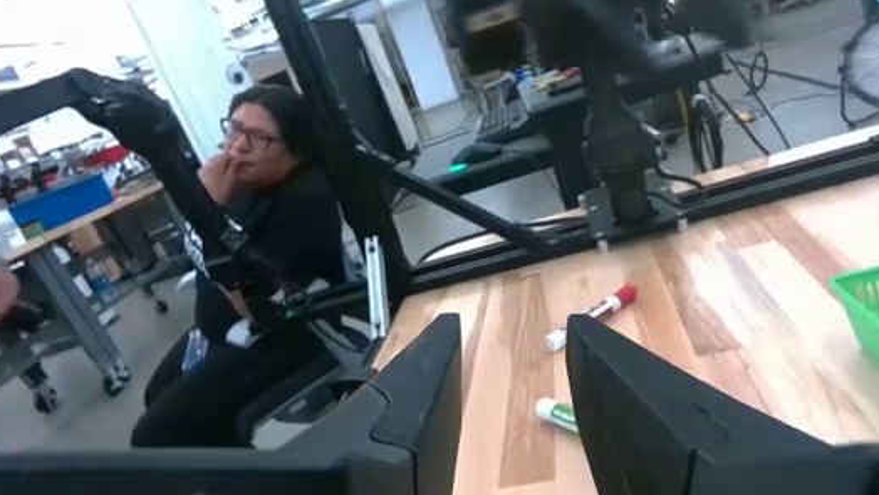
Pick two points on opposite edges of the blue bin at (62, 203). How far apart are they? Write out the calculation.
Actual size ≈ 54.3 cm
Edge pixels: (18, 223), (106, 186)
Size in pixels = √((106 − 18)² + (223 − 186)²) = 95 px
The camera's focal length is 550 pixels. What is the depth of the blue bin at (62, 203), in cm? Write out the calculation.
Depth = focal length × actual size / size in pixels = 550 × 54.3 / 95 = 314.4 cm
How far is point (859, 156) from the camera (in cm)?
70.1
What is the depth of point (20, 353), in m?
3.11
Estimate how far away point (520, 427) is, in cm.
48.1
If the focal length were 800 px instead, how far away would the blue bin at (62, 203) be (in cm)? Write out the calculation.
Depth = focal length × actual size / size in pixels = 800 × 54.3 / 95 = 457.3 cm
